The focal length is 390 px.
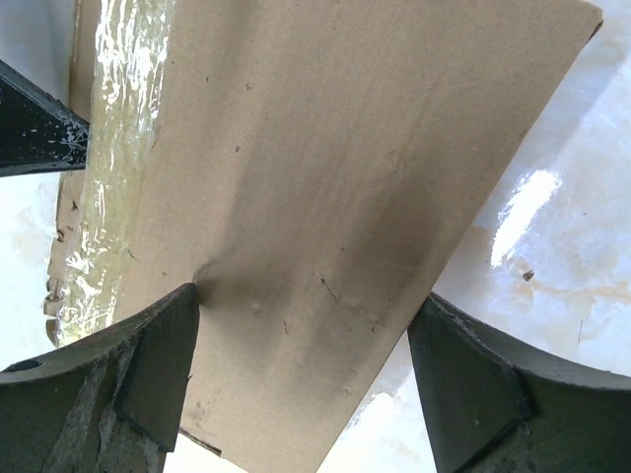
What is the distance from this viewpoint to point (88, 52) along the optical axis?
16.1 centimetres

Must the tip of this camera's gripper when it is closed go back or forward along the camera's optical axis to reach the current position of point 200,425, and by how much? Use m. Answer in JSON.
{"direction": "forward", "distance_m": 0.020}

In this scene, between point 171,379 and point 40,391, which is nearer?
point 40,391

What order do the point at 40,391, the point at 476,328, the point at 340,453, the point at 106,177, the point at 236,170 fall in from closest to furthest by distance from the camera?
the point at 40,391
the point at 476,328
the point at 236,170
the point at 106,177
the point at 340,453

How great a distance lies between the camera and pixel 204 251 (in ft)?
0.460

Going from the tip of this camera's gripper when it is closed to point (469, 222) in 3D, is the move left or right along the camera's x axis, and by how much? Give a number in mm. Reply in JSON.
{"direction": "right", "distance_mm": 49}

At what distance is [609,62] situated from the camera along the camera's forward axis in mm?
117

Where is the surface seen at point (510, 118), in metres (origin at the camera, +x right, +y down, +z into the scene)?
(0.051, -0.032, 0.100)

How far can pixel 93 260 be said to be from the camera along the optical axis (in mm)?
164

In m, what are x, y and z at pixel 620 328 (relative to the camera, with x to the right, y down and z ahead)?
(0.113, 0.033, 0.141)

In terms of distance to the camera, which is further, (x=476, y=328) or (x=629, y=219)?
(x=629, y=219)

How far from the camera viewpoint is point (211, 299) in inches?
5.76

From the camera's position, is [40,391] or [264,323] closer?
[40,391]

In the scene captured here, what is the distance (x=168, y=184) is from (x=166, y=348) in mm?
58

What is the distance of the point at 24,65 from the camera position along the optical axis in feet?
0.564

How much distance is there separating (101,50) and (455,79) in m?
0.122

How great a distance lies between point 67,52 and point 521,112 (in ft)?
0.587

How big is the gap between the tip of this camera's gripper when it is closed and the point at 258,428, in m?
0.063

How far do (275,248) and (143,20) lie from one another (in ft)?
0.283

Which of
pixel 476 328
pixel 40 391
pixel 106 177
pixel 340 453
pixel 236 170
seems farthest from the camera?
pixel 340 453

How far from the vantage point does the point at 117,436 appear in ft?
0.277

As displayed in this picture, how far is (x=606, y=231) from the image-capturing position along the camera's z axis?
5.20 inches

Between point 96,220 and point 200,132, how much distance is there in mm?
65

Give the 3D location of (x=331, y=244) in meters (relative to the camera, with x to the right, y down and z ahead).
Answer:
(0.005, 0.002, 0.125)

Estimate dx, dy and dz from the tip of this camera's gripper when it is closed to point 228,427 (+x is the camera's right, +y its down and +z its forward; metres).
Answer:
(-0.034, 0.060, 0.016)

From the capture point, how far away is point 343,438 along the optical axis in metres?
0.195

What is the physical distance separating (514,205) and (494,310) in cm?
4.3
